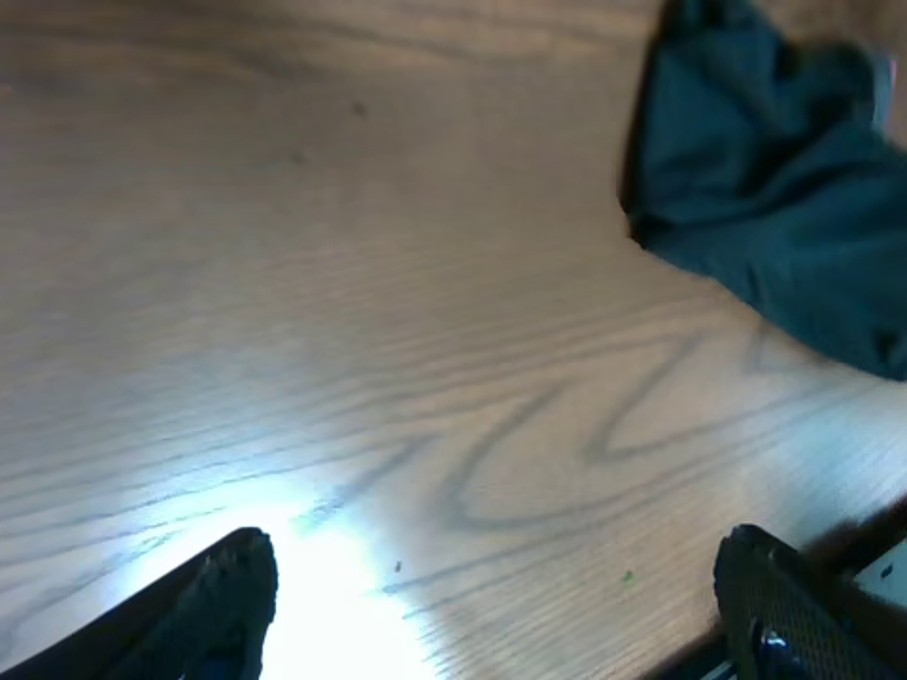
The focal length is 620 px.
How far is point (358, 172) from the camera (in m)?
0.291
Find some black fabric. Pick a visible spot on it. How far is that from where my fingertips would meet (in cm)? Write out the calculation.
Where the fingertips would meet: at (493, 558), depth ~ 9.5 cm
Black fabric: at (779, 201), depth ~ 36.7 cm
Forward = object depth - fingertip depth = 36.7 - 9.5 = 27.2 cm
Right of the fingertips ~ 16.9 cm
Down from the fingertips ~ -11.8 cm
Straight-line distance = sqrt(forward**2 + right**2 + down**2) = sqrt(27.2**2 + 16.9**2 + (-11.8)**2) = 34.1 cm
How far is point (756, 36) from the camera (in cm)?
38.7
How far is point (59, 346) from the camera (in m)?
0.239
